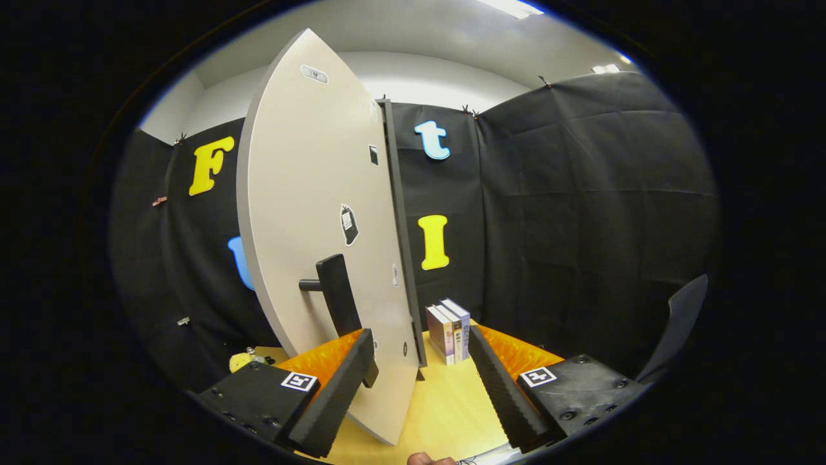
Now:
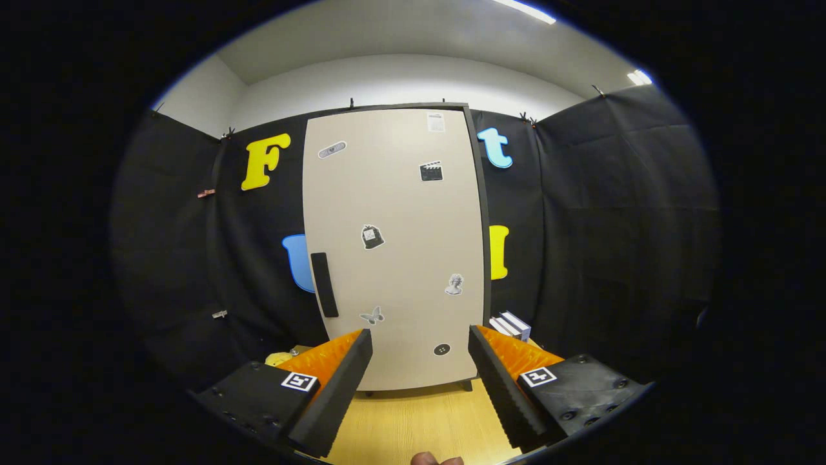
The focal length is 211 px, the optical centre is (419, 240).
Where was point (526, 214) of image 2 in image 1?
[465, 203]
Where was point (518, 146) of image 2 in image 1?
[457, 137]
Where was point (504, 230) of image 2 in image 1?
[443, 219]
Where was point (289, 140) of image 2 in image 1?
[232, 143]
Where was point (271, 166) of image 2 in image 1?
[215, 170]
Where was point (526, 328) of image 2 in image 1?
[465, 314]
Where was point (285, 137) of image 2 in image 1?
[229, 140]
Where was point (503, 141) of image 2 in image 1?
[441, 133]
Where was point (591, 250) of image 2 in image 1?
[532, 235]
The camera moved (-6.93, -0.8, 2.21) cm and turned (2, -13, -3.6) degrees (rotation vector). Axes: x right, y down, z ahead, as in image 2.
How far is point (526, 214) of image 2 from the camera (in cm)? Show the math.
Same point in image 1: (465, 203)
Lens distortion: too large to triangulate
Estimated depth: about 98.6 cm
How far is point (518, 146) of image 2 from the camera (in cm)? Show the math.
Same point in image 1: (457, 137)
Lens distortion: too large to triangulate
Estimated depth: about 95.8 cm
